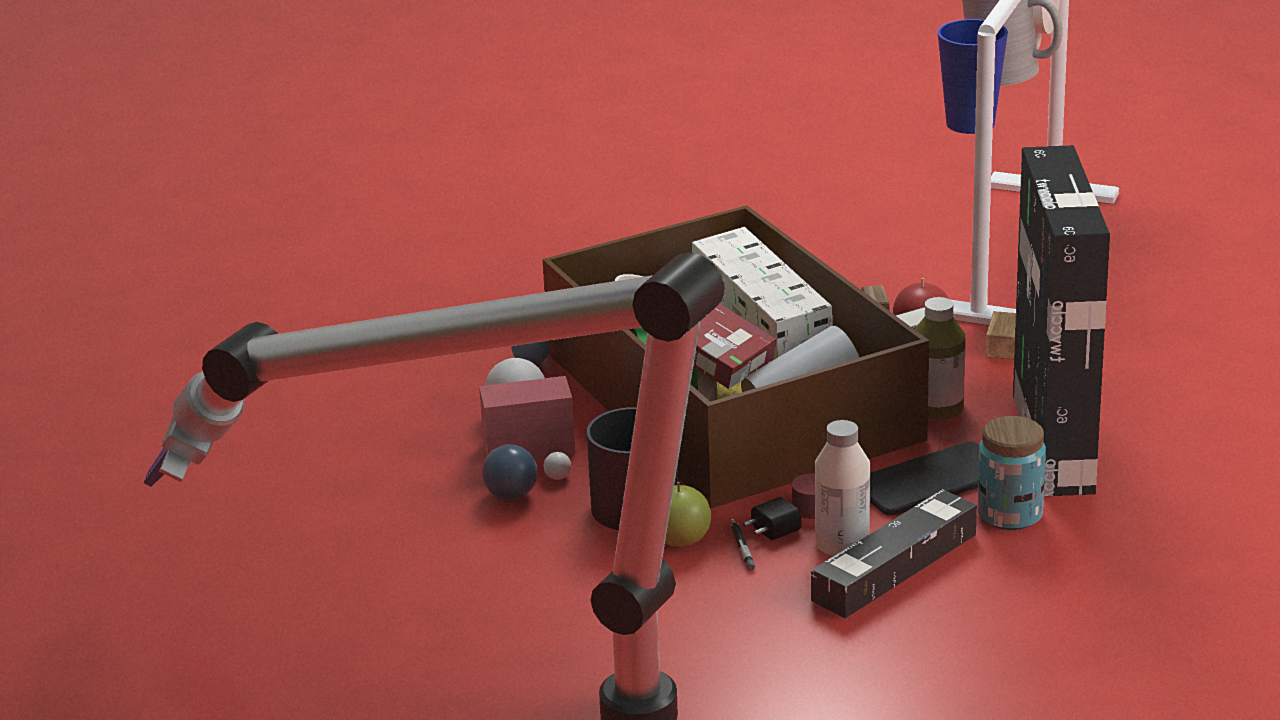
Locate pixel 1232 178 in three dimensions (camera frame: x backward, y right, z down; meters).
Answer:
(-3.245, 0.745, -0.228)

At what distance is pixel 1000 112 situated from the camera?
3452 millimetres

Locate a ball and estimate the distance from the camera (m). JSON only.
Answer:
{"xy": [557, 466], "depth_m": 2.655}

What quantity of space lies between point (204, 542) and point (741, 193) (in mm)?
960

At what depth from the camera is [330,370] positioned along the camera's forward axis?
226.3cm

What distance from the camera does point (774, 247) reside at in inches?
114.35

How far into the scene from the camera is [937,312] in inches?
106.46

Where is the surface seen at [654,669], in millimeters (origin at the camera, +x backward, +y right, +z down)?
(-2268, 13, 272)

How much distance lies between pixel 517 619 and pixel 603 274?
1.845 ft

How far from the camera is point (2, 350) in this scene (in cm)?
296.8

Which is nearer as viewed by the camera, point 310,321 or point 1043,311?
point 1043,311

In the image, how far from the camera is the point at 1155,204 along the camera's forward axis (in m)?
3.188

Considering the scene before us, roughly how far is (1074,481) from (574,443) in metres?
0.520

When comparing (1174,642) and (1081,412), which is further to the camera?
(1081,412)

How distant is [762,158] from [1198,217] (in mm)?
567

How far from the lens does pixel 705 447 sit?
2.585 meters

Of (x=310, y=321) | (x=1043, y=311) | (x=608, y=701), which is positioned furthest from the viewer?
(x=310, y=321)

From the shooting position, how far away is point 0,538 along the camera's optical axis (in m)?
2.614
